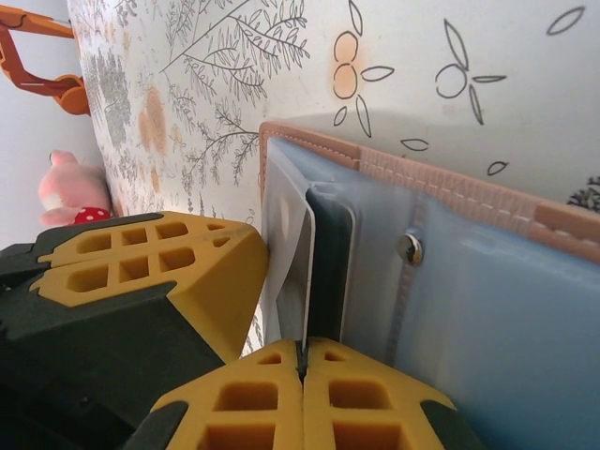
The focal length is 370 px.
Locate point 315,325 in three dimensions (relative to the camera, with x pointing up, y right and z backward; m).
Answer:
(-0.027, 0.004, -0.099)

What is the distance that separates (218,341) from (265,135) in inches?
2.87

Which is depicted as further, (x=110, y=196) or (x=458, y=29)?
(x=110, y=196)

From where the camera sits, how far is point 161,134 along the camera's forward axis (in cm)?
25.0

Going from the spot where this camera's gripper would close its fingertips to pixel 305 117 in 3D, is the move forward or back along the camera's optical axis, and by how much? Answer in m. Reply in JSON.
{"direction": "forward", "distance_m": 0.021}

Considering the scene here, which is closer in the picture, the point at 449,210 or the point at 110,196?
the point at 449,210

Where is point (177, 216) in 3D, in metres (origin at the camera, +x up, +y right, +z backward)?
(0.003, -0.044, -0.133)

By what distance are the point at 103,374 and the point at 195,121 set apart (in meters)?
0.136

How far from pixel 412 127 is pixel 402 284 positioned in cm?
3.5

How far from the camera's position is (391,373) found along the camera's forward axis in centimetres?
7.2

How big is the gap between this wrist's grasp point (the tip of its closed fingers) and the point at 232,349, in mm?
28

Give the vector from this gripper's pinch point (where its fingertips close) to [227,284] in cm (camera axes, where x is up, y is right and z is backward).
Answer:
(1.6, -2.3, -1.7)

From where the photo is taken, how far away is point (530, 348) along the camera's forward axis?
2.20 inches

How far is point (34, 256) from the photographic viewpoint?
0.361 feet

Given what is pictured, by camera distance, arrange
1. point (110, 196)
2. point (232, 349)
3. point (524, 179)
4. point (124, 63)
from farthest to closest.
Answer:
point (110, 196)
point (124, 63)
point (232, 349)
point (524, 179)

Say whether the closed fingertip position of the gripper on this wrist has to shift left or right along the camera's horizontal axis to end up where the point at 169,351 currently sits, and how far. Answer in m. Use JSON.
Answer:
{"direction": "left", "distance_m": 0.036}

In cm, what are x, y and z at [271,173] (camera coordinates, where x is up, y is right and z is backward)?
(1.7, -1.0, -12.4)

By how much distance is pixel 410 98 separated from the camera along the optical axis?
81mm

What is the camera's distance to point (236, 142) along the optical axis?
158mm

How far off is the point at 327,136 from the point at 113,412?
97 mm

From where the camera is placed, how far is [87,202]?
51.8cm

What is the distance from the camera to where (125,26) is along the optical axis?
0.272 m

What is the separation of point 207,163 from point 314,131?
9.6 cm

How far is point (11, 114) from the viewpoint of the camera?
1.815 ft

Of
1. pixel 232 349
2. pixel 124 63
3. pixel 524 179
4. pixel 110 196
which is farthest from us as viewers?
pixel 110 196

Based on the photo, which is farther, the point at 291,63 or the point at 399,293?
the point at 291,63
